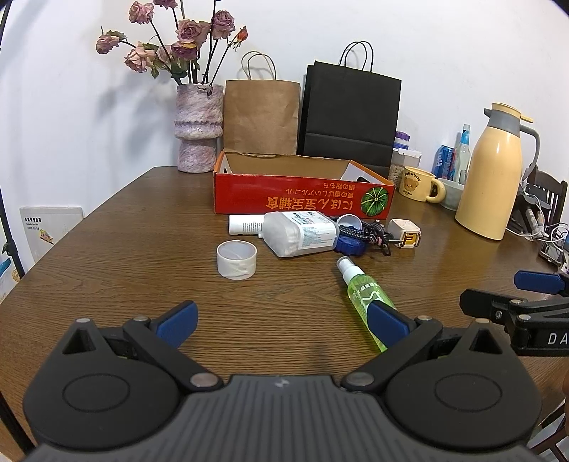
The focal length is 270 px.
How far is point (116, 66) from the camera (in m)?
0.585
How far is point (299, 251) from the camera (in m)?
0.325
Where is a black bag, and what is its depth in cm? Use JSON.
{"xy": [350, 117], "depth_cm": 63.3}
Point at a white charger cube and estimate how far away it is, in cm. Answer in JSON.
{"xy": [404, 237], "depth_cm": 37.6}
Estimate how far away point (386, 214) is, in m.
0.488
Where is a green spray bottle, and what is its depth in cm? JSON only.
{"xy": [363, 297], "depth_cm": 23.7}
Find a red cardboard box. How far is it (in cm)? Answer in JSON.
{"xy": [302, 199], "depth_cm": 44.5}
